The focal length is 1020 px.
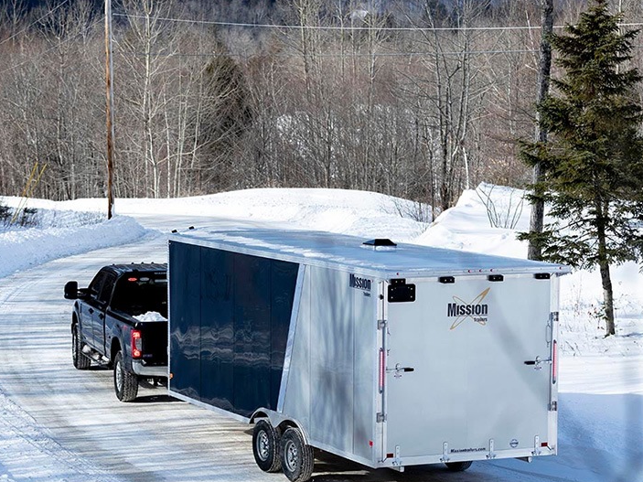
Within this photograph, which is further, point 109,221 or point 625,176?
point 109,221

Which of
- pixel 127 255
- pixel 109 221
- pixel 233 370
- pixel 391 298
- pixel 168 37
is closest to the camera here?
pixel 391 298

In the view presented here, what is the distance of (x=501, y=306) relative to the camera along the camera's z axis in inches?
364

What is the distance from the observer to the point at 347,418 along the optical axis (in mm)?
9160

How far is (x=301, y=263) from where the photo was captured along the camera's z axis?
32.3 feet

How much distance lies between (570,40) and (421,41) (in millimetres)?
34402

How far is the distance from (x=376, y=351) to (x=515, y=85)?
49.3 metres

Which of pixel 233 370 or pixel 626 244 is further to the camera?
pixel 626 244

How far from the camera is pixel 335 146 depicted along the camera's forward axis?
7468cm

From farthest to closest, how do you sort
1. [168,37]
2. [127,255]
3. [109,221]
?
1. [168,37]
2. [109,221]
3. [127,255]

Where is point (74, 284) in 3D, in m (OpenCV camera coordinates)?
(-3.74, 0.66, 15.42)

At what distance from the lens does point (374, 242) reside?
10.4m

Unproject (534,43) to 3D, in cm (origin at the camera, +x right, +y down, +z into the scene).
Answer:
(1149, -1065, 5504)

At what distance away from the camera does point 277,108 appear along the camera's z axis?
79908mm

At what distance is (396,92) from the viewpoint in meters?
69.1

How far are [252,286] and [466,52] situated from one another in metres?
37.5

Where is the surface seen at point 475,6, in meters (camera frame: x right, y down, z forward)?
(7.89, -12.02, 52.40)

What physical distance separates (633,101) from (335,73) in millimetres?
62091

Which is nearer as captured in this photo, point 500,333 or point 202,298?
point 500,333

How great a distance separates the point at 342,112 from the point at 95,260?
44290 millimetres

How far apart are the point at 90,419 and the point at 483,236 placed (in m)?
18.0

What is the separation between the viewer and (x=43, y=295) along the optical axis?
23.7 m

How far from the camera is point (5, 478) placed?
9356mm
